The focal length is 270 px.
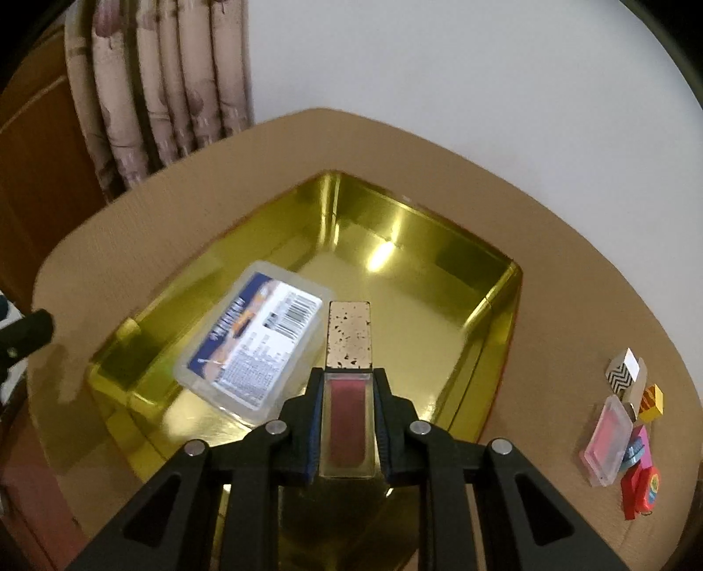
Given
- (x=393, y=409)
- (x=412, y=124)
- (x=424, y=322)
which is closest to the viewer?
(x=393, y=409)

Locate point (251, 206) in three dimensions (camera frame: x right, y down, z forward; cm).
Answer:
(-10.1, -10.0, 25.5)

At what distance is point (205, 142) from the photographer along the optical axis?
0.598 metres

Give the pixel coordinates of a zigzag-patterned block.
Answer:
(623, 374)

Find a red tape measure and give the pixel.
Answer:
[641,488]

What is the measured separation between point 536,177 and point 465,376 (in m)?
0.341

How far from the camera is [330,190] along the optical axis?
0.710 feet

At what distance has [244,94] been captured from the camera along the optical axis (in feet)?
1.774

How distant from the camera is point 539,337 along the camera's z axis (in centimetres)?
19.0

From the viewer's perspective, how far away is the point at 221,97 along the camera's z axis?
0.518m

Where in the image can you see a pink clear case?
(608, 434)

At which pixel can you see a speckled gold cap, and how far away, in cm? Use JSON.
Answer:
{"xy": [349, 333], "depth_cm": 12.5}

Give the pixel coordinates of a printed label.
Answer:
(259,338)

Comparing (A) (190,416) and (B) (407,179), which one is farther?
(B) (407,179)

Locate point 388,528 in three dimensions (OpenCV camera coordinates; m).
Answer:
(0.023, 0.128, 0.112)

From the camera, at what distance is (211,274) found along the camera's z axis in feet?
0.552

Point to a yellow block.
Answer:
(652, 402)

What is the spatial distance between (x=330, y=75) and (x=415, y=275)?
480mm

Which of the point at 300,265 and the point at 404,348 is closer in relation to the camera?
the point at 404,348

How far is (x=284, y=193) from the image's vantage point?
0.188 metres

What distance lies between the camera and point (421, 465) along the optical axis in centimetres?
6.6

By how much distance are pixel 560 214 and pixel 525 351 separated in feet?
0.926

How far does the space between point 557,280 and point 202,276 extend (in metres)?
0.336
